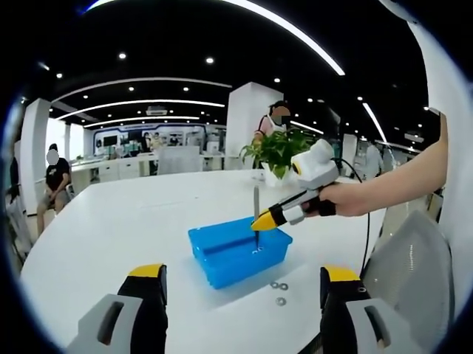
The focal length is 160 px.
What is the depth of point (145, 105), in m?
3.565
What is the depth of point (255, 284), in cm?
22.8
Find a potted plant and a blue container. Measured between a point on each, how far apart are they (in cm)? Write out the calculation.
Potted plant: pixel (276, 149), depth ≈ 73.0 cm
Blue container: pixel (227, 254), depth ≈ 29.7 cm
Offset across the image ≈ 38.6 cm
Depth offset = 73.0 - 29.7 = 43.3 cm
Total distance = √(offset across the image² + depth offset²) = √(38.6² + 43.3²) = 58.0 cm
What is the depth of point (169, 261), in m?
0.256
